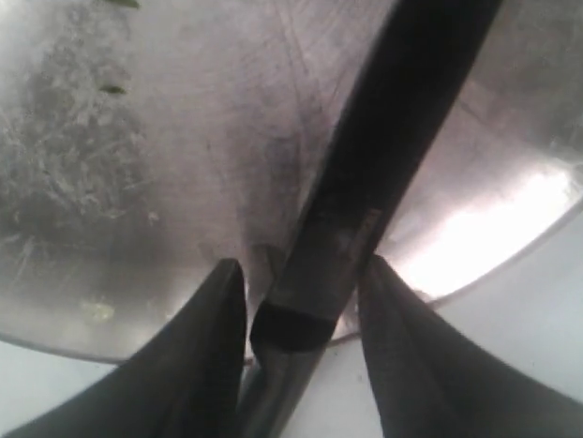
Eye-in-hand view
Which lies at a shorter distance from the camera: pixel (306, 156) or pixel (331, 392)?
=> Pixel (306, 156)
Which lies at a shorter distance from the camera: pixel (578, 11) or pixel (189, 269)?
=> Pixel (578, 11)
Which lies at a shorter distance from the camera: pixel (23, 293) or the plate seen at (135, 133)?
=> The plate seen at (135, 133)
